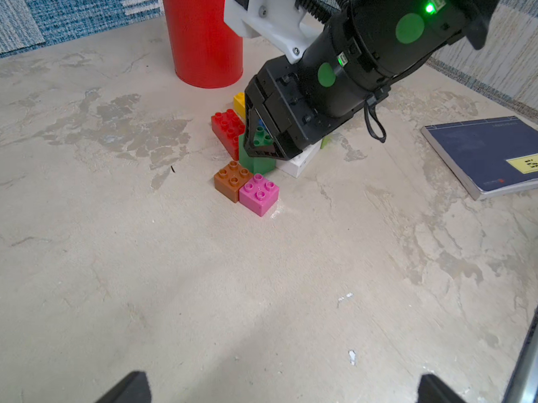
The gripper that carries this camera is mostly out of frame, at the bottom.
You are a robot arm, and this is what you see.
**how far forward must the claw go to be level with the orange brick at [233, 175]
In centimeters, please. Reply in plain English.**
Looking down the gripper's axis, the fingertips are behind the orange brick at [233, 175] by 23.2 cm.

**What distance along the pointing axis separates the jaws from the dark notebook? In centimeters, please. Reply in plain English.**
The approach depth from the fingertips to the dark notebook is about 32.2 cm.

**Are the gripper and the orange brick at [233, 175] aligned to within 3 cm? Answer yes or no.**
No

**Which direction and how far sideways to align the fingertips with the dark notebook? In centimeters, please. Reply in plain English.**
Measured left/right from the fingertips, the dark notebook sits 29.4 cm to the right.

